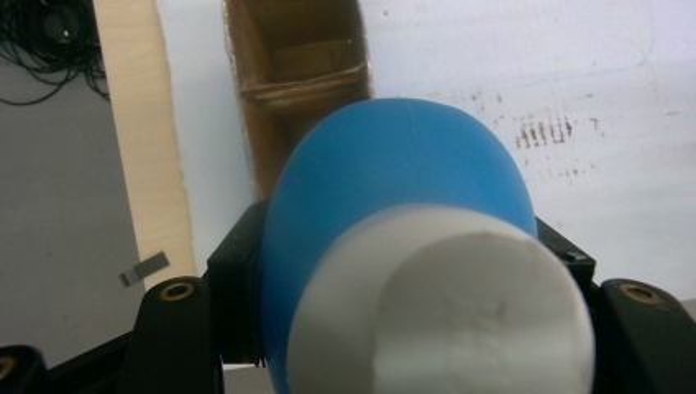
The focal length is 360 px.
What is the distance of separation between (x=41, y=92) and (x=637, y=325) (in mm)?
1515

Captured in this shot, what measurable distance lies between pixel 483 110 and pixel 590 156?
14.7 centimetres

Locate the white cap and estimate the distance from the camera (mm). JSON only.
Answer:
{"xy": [439, 306], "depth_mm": 60}

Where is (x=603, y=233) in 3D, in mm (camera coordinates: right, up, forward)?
(323, -46, 448)

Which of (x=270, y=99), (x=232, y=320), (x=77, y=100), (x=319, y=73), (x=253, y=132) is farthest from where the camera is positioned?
(x=77, y=100)

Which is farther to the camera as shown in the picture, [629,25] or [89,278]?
[89,278]

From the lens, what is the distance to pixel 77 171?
112.6cm

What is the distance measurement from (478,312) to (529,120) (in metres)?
0.45

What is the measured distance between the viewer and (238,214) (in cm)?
45.3

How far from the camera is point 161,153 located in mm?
463

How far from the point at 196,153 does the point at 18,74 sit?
3.710ft

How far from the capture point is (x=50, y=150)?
3.694ft

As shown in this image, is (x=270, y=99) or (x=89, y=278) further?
(x=89, y=278)

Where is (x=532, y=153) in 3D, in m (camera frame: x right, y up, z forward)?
(0.230, 0.055, 0.443)

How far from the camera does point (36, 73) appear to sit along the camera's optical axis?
1120 millimetres

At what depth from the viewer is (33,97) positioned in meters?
1.12

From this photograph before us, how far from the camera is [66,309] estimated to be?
1144 mm

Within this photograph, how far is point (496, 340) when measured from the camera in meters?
0.06

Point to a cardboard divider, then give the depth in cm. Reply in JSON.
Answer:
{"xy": [302, 84], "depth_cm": 30.1}
